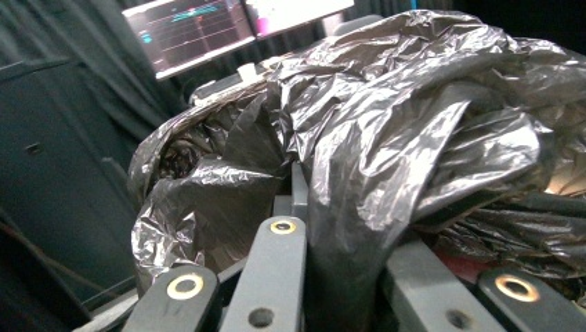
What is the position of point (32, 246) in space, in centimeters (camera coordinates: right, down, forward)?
(-100.3, 31.0, 114.6)

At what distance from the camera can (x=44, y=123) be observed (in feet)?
3.859

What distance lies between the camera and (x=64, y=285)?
124.3cm

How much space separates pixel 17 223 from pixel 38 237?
8.9 centimetres

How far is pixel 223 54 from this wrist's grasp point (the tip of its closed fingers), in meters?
1.858

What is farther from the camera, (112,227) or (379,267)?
(112,227)

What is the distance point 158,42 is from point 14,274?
4.064ft

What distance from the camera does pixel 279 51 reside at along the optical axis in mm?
2025

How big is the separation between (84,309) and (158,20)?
1466mm

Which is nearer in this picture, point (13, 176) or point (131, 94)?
point (13, 176)

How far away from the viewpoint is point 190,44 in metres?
1.700

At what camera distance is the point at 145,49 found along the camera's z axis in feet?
5.314

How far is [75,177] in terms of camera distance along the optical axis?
1261 millimetres

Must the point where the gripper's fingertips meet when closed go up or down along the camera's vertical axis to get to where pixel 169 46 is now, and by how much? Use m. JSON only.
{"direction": "up", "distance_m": 0.674}

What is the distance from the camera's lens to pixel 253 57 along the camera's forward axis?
6.483 feet

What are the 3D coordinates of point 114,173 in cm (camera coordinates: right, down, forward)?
(-80.8, 3.3, 134.7)

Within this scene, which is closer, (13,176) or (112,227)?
(13,176)

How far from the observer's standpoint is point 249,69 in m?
1.579

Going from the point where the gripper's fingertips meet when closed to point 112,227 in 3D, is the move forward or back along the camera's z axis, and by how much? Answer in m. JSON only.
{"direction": "forward", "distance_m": 1.265}

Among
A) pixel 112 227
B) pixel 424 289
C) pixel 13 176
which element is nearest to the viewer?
pixel 424 289

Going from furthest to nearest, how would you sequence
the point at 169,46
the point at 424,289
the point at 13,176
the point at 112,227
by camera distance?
the point at 169,46 > the point at 112,227 > the point at 13,176 > the point at 424,289

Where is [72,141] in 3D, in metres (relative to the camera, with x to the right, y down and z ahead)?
(-0.919, -0.102, 1.240)

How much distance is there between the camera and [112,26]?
1.705m

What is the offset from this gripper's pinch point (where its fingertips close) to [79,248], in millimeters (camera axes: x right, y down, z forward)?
(-944, 351, 1187)

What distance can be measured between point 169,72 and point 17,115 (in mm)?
751

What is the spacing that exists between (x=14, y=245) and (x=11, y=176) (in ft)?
0.849

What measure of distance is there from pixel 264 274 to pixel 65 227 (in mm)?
1544
